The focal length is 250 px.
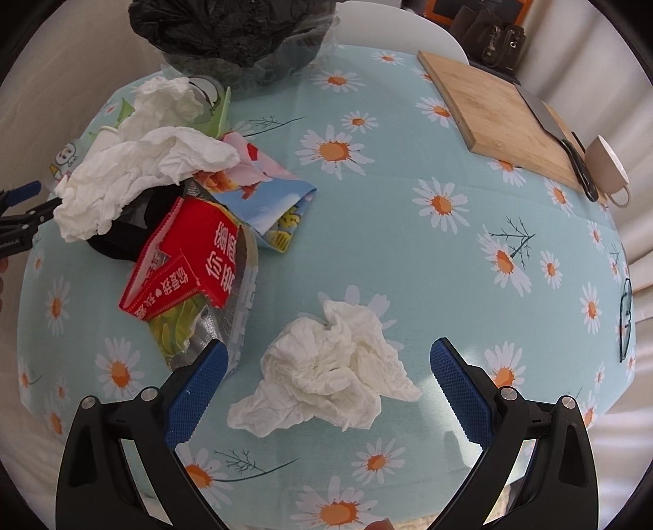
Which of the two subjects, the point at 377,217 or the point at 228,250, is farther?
the point at 377,217

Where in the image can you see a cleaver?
[559, 135]

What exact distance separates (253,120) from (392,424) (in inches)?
11.47

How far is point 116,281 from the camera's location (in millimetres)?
160

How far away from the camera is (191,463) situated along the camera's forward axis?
0.12 metres

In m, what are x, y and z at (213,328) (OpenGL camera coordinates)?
(-0.066, -0.034, -0.135)

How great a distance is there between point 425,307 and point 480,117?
0.815ft

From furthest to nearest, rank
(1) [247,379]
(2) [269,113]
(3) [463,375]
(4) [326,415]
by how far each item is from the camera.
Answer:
(2) [269,113] > (1) [247,379] > (4) [326,415] > (3) [463,375]

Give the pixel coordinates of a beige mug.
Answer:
(608, 169)

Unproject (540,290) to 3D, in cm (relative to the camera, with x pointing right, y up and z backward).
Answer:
(20.3, -1.9, -17.2)

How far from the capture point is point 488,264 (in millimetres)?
177

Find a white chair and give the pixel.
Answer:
(408, 29)

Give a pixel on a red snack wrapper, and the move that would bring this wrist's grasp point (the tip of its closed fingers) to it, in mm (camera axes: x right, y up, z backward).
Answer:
(191, 265), offset (-81, 40, -5)

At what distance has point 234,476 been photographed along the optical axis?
0.12m

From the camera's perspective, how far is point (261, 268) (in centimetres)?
16.9

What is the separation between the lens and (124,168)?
0.11 m

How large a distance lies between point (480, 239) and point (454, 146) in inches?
4.32

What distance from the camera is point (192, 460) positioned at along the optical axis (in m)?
0.12

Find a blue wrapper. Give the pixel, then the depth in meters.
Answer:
(269, 200), 0.158 meters

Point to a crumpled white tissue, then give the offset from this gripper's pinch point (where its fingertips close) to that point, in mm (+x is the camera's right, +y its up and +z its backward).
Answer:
(326,371), offset (-1, -13, 12)

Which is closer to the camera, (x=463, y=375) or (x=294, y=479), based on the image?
(x=463, y=375)

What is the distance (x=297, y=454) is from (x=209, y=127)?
24.6 centimetres

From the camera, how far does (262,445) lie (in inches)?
5.19
